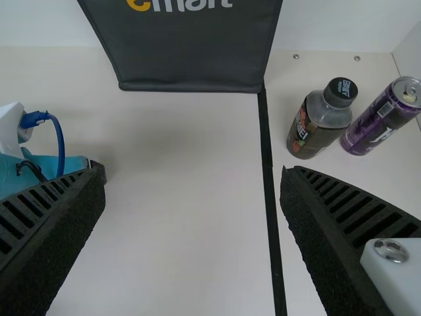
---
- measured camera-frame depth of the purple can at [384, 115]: 385 mm
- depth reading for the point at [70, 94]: 537 mm
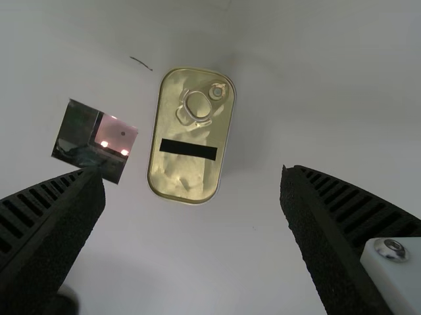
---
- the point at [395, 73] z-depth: 228 mm
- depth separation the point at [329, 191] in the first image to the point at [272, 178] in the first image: 375 mm
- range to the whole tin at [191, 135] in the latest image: 203 mm
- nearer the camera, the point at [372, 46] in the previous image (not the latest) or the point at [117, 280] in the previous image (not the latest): the point at [117, 280] in the previous image (not the latest)
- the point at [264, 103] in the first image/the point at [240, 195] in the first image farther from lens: the point at [264, 103] in the first image
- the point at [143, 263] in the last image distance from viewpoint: 266 mm
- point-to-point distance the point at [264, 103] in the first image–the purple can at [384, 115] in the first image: 219 mm
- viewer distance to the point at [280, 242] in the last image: 258 mm
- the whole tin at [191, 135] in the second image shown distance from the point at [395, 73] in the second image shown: 191 mm
